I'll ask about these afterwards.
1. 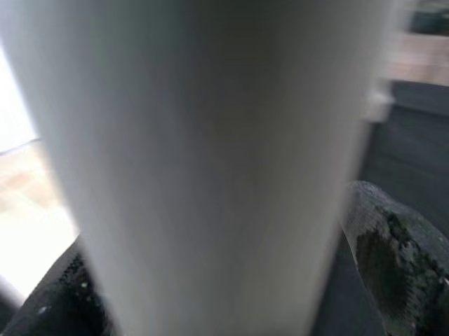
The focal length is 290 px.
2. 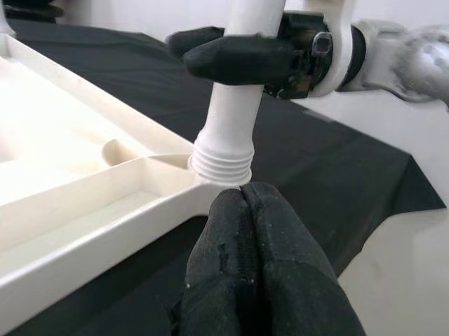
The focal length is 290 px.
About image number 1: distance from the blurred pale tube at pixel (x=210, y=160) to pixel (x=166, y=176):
0.3 inches.
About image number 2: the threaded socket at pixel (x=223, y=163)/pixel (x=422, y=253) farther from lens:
Pixel (x=422, y=253).
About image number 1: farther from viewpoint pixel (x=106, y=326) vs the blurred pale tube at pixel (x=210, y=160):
Pixel (x=106, y=326).
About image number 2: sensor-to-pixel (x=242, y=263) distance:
2.4 inches.
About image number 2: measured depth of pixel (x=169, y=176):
9.2 inches.
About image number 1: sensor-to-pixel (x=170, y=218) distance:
2.1 inches.
